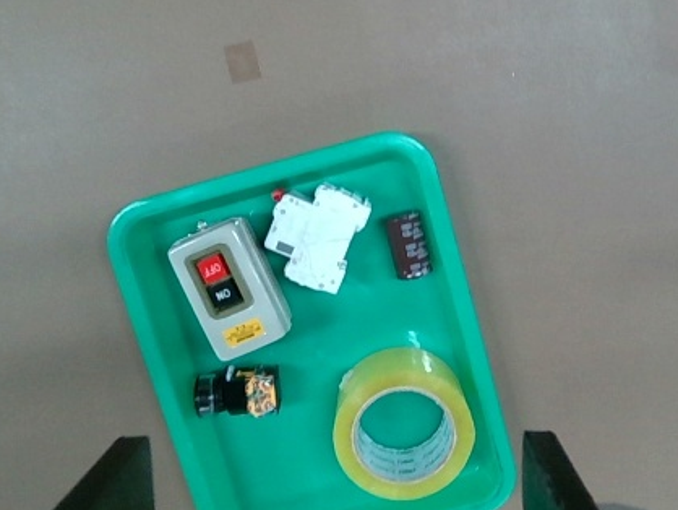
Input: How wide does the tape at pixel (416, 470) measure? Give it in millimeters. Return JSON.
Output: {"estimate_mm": 108}
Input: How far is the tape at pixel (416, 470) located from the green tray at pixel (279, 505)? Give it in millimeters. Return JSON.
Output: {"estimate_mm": 132}
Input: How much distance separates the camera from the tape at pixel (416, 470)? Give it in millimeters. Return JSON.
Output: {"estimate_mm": 511}
